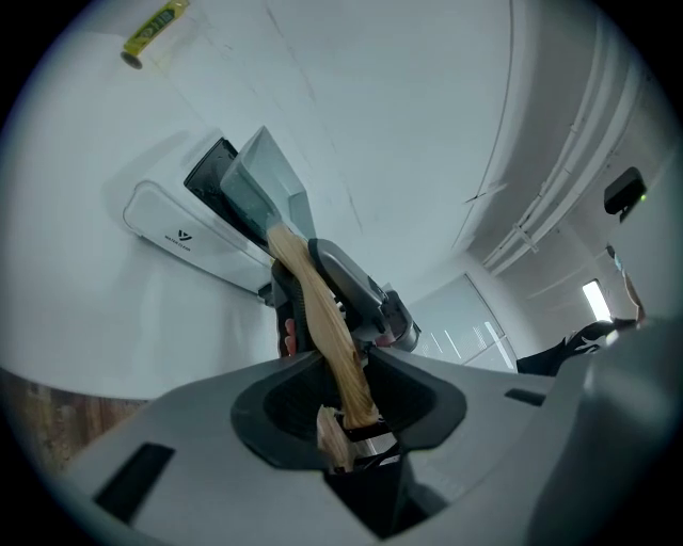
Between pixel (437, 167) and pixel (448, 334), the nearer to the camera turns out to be pixel (437, 167).
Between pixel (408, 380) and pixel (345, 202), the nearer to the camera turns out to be pixel (408, 380).
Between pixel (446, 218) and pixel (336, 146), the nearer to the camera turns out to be pixel (336, 146).
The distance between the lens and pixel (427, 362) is seven centimetres.
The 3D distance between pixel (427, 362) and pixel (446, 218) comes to one hundred fifty centimetres.
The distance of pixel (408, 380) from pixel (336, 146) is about sixty-eight centimetres.
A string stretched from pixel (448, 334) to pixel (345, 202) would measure two hundred nineteen centimetres.
